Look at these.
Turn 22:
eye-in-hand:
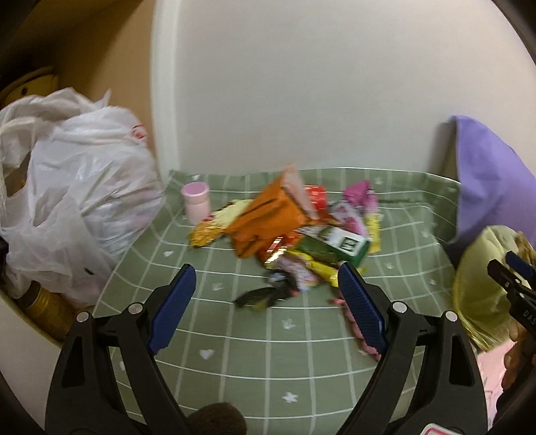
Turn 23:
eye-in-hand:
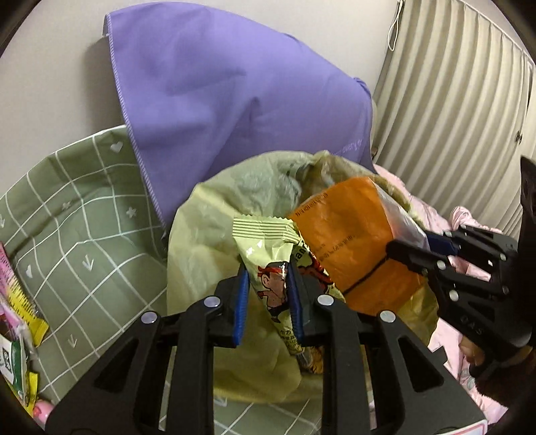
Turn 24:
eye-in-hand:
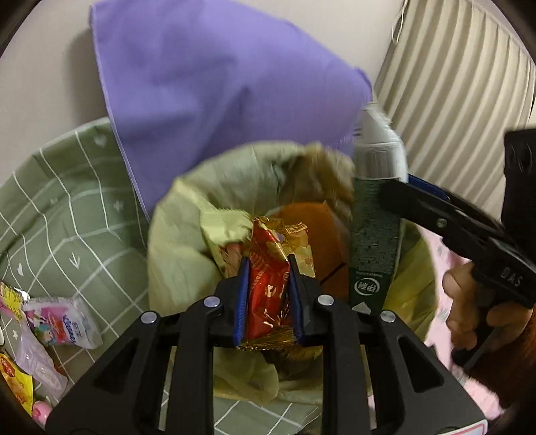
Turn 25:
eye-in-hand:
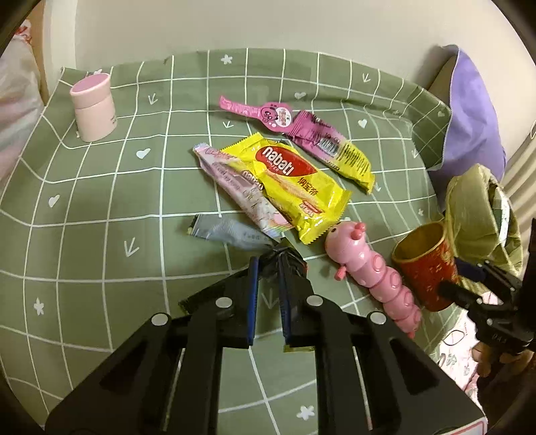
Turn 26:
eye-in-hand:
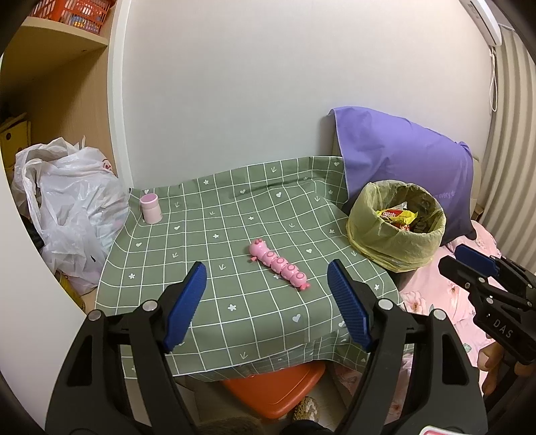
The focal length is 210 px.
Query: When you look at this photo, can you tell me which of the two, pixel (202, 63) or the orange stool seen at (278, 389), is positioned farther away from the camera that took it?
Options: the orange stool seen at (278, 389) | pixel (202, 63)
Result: the orange stool seen at (278, 389)
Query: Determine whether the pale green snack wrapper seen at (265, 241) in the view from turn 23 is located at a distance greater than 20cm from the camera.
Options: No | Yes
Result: No
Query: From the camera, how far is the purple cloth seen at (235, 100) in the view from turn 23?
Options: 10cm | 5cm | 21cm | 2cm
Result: 21cm
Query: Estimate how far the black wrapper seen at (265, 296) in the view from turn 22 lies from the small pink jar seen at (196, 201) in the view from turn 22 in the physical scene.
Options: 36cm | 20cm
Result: 20cm
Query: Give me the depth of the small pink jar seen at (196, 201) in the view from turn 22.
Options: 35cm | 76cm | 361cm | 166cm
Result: 35cm
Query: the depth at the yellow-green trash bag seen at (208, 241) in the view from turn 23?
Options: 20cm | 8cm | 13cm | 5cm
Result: 13cm
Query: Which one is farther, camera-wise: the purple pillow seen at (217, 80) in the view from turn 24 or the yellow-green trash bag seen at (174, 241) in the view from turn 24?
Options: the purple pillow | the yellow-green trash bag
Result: the purple pillow
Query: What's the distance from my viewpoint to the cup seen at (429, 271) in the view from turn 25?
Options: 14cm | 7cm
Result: 14cm
